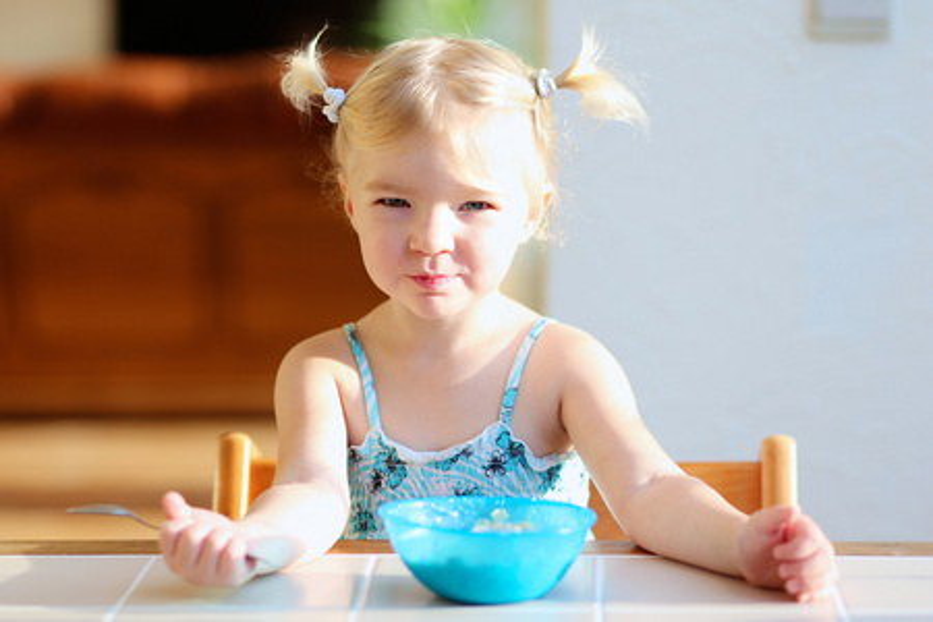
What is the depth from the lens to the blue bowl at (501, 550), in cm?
99.3
